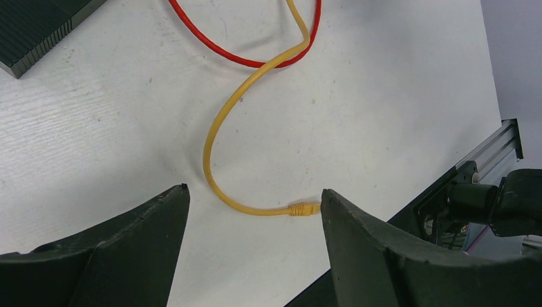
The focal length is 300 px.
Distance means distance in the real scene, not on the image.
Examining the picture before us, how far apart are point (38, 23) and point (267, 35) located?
0.645 feet

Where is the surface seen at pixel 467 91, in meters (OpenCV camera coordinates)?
(0.357, -0.112, 0.548)

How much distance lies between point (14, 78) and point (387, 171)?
0.410 m

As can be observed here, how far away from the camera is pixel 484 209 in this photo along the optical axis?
439 mm

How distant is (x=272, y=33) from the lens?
1.040 feet

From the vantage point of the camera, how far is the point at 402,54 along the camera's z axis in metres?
0.440

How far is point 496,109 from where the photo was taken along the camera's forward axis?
61.3 centimetres

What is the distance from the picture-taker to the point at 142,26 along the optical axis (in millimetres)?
246

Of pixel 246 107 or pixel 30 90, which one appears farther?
pixel 246 107

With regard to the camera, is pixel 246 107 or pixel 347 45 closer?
pixel 246 107

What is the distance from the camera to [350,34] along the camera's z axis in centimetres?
38.2

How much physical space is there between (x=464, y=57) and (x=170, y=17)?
0.525m

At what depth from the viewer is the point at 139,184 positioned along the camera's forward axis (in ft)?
0.795

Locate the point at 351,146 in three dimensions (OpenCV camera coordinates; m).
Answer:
(0.101, -0.008, 0.380)

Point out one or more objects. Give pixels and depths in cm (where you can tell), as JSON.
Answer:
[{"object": "white table", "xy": [401, 93], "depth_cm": 43.8}, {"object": "free yellow plug", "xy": [305, 209], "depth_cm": 32.6}, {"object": "yellow cable", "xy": [211, 135]}, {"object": "ribbed black block", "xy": [27, 25], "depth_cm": 18.4}]

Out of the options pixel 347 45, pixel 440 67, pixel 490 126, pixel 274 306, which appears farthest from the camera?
pixel 490 126

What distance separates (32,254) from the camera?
0.207 feet

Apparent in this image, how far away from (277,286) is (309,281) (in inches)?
1.74
